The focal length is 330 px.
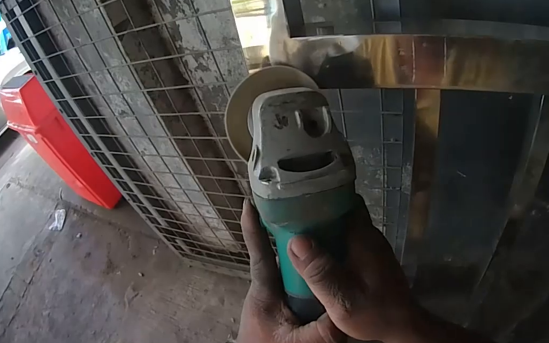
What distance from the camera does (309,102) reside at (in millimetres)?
226

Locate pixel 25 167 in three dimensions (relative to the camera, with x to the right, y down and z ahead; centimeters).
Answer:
(-178.2, 0.1, 186.8)

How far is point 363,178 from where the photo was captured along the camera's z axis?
0.704 meters

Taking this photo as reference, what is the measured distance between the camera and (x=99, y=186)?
1.267 m

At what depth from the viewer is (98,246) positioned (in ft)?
4.228

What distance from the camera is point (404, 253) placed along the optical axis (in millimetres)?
413

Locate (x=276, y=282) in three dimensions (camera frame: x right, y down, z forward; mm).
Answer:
(1, 89, 256)

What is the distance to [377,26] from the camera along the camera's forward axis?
31.9 cm

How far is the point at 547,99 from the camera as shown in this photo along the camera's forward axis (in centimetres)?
22.2

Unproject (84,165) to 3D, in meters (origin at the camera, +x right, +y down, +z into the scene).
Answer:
(-0.771, -0.015, 1.184)

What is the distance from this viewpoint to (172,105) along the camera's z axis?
2.132ft

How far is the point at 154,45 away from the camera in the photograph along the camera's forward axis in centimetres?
57.4
